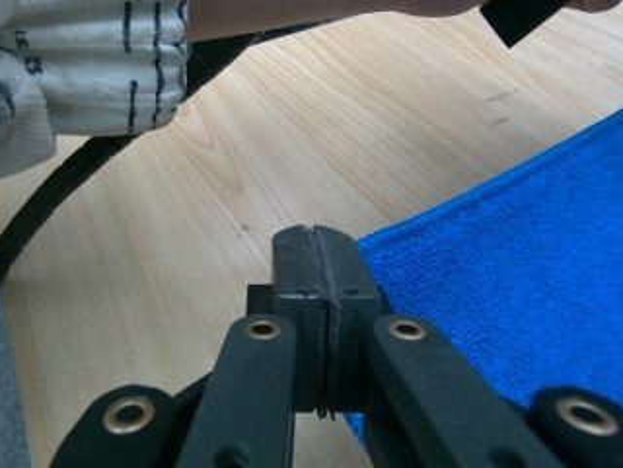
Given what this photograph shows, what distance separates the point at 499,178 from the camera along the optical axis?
24.0cm

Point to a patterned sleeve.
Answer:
(6, 67)

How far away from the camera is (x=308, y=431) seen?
0.517 ft

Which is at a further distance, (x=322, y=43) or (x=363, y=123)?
(x=322, y=43)

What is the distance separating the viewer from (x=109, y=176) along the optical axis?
23.6 centimetres

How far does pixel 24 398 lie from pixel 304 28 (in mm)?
329

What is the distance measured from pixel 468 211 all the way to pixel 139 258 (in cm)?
16.5

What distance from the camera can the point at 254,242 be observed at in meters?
0.211

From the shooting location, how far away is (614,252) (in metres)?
0.204

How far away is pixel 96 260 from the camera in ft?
0.653

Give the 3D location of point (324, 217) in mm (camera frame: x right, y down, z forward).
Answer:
(6, -9, 224)

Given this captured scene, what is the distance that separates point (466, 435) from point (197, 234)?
181 millimetres

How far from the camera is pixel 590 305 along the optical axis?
186mm

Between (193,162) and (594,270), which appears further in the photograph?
(193,162)

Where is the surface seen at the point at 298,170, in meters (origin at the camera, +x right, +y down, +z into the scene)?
(-0.008, -0.037, 0.246)

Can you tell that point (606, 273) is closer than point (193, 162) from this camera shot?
Yes

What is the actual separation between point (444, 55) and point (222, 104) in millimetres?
176

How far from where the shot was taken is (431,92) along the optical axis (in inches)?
11.87
